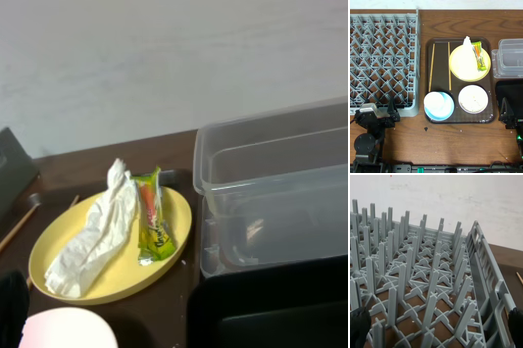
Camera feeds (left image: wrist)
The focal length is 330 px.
Compared with the fingertips, the plate at pixel x=118, y=278 sits off to the side by 7 cm left.
Moving straight along its axis, the tool tip reaches the level of the plate at pixel x=118, y=278 after 19 cm.
